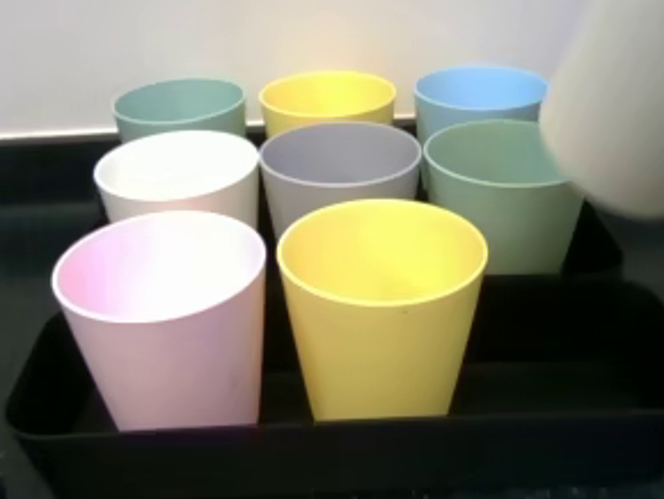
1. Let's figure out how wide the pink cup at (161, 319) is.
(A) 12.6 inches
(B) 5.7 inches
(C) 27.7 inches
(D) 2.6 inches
(D)
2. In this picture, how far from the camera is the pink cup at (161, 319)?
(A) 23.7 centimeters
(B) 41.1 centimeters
(A)
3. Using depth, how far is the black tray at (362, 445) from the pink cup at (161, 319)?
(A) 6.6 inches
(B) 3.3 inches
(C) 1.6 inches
(B)
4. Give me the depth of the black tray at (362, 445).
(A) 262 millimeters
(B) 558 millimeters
(A)
